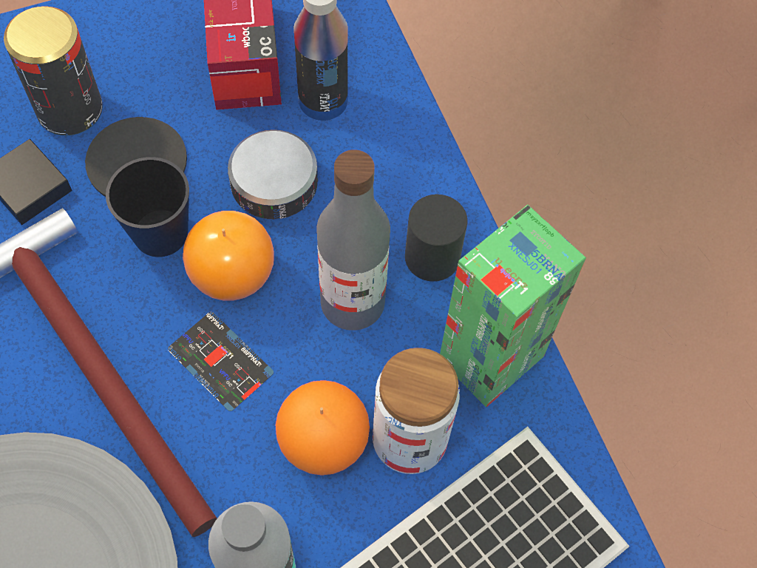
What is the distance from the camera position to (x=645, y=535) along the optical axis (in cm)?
91.0

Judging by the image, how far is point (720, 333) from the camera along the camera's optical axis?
183.1 centimetres

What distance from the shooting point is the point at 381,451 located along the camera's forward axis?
90.5cm

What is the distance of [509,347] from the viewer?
84.2cm

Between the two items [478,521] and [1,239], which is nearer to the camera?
[478,521]

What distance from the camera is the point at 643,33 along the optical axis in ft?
6.936

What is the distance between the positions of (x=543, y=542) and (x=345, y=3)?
1.987 feet

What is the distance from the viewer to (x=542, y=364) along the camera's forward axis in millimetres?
976

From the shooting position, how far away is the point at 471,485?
90.7cm

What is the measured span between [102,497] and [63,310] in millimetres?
174

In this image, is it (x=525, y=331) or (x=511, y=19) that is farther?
(x=511, y=19)

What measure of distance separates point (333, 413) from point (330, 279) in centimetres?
11.4

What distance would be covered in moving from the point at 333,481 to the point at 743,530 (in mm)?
998

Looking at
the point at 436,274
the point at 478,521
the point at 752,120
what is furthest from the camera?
the point at 752,120

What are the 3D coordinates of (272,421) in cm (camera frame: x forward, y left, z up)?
(94.5, 9.3, -12.1)

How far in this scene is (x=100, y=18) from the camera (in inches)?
44.81

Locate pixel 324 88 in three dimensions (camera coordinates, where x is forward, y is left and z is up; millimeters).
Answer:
(1040, 52, 189)
